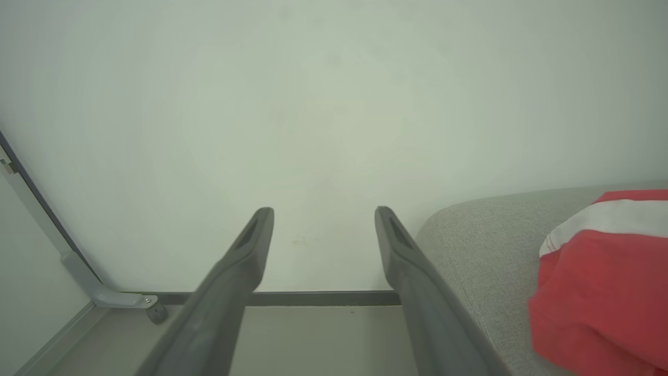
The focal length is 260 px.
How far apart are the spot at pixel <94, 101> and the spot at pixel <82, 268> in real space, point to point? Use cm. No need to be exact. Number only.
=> 48
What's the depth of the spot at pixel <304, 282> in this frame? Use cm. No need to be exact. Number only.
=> 63
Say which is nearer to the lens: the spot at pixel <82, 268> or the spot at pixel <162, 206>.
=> spot at pixel <162, 206>
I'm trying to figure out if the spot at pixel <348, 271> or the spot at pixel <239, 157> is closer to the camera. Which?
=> spot at pixel <239, 157>
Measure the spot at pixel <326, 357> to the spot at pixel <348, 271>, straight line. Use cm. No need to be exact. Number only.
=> 18
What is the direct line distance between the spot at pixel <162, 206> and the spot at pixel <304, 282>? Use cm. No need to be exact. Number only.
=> 38
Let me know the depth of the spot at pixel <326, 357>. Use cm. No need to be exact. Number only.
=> 53
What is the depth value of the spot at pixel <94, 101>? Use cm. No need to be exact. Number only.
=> 48
